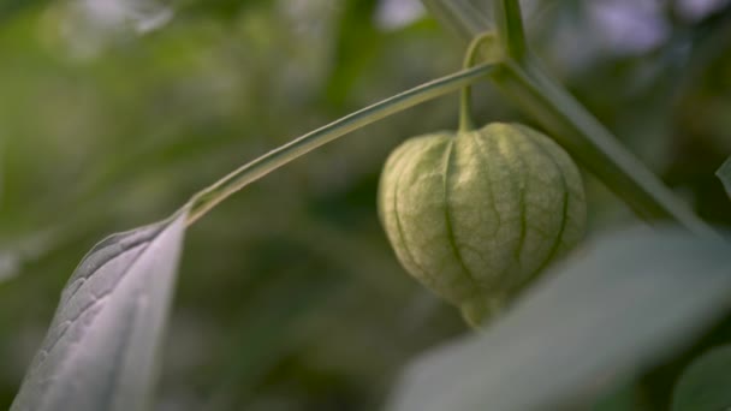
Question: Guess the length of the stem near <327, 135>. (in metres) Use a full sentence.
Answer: Tip to tip, the stem near <327, 135> measures about 0.054 meters.

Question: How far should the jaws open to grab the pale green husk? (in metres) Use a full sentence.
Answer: To grasp the pale green husk, the gripper must open about 0.036 meters.

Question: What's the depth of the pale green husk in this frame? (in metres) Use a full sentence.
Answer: Measured from the camera, the pale green husk is 0.255 meters away.

